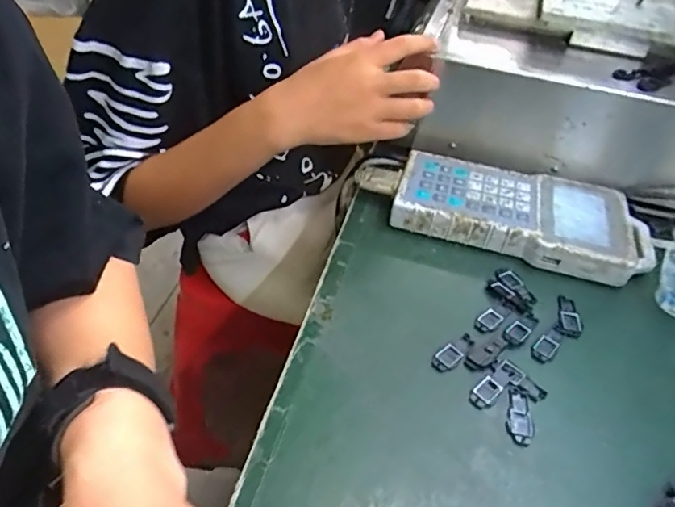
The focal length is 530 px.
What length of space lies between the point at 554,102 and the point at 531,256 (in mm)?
144

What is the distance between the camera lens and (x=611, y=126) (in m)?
0.474

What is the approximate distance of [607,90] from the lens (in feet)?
1.523

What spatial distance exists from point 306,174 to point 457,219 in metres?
0.267

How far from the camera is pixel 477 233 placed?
0.458 metres

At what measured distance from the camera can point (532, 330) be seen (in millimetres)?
404

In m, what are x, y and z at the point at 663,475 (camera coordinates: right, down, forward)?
(0.197, 0.134, 0.326)

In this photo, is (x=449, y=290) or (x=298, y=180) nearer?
(x=449, y=290)

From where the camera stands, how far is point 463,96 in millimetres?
519

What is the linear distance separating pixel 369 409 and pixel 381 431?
0.054 feet

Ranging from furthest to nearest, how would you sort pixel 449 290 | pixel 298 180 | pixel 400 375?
1. pixel 298 180
2. pixel 449 290
3. pixel 400 375

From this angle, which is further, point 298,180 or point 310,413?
point 298,180

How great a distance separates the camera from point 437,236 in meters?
0.472

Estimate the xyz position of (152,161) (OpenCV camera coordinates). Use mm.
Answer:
(-192, -95, 547)

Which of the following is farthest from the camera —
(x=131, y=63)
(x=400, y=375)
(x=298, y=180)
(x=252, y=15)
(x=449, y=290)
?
(x=298, y=180)

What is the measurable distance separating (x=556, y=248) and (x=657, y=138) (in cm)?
13.8

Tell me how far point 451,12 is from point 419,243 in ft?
0.850

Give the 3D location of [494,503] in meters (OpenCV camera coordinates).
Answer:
(0.091, 0.145, 0.311)

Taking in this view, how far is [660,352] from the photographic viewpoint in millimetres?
400

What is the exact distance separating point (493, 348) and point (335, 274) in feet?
0.443

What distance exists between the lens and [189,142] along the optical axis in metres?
0.522

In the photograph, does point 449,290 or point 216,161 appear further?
point 216,161

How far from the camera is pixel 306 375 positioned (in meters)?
0.362
